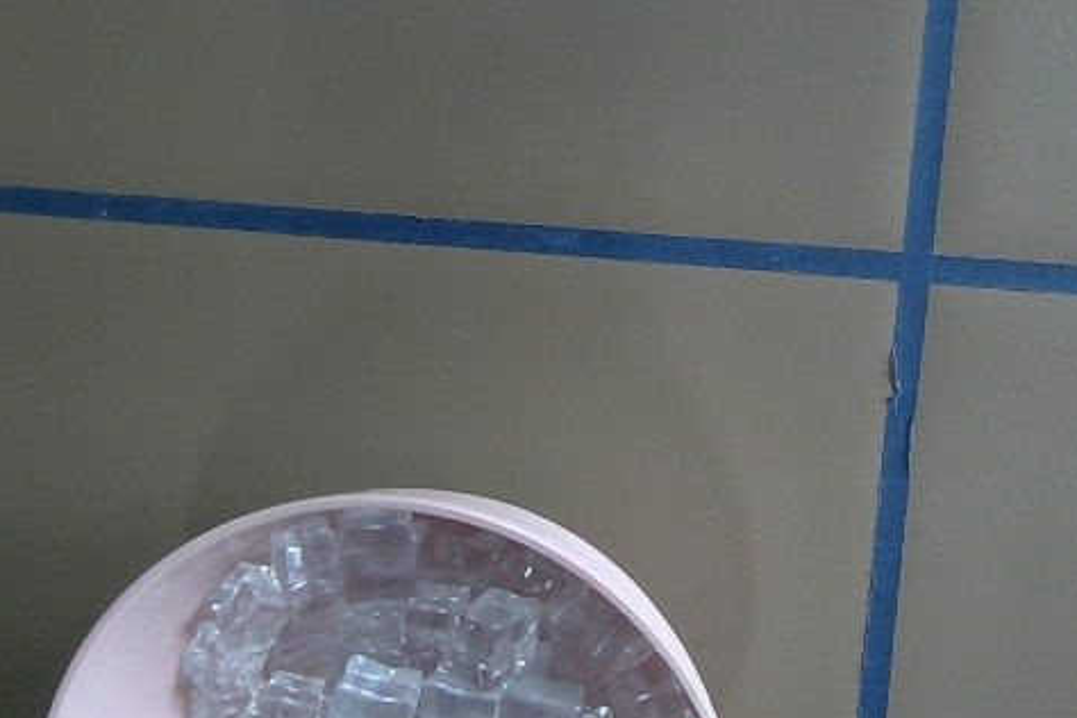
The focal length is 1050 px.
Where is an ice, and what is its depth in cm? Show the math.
Pixel: (380, 539)
Opposite edges: (339, 555), (416, 555)
Size in the image = 416 - 339 = 77 px
Real size: about 2.4 cm
Distance from the camera = focal length * real size / size in the image = 1050 * 2.4 / 77 = 32.7 cm
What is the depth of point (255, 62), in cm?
37.1
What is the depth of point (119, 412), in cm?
38.5
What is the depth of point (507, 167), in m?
0.367
